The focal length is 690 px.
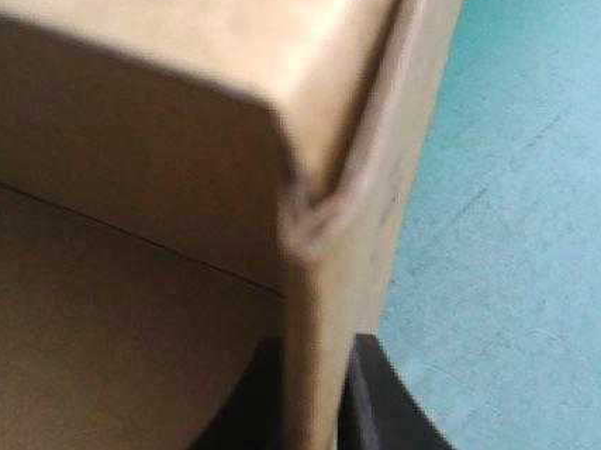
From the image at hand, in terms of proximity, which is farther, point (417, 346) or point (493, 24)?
point (493, 24)

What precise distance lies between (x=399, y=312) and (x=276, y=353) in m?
0.161

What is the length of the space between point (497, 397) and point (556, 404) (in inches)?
0.84

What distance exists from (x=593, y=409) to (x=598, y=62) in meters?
0.170

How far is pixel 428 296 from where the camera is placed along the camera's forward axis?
0.270 meters

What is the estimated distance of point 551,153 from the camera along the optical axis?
0.305 meters

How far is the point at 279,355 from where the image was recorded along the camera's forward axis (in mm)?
110

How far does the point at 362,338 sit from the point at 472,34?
0.840 ft

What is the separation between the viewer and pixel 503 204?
11.48 inches

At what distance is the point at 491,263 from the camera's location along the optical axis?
0.278 metres

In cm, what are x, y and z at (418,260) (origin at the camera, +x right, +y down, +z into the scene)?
(4.7, 1.4, 27.6)

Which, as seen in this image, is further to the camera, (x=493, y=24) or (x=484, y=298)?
(x=493, y=24)

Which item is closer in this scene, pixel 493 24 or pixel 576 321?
pixel 576 321

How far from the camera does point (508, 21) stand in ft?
1.124

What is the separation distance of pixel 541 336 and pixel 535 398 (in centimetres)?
2.4

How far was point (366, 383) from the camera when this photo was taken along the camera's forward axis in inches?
3.98

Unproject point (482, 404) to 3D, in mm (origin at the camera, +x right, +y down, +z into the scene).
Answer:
(65, 64, 251)

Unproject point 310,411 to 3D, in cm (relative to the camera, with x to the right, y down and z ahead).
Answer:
(0.1, 2.5, 9.5)

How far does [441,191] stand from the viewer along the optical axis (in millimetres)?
293

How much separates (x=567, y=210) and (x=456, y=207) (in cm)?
4.7

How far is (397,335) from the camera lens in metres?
0.261
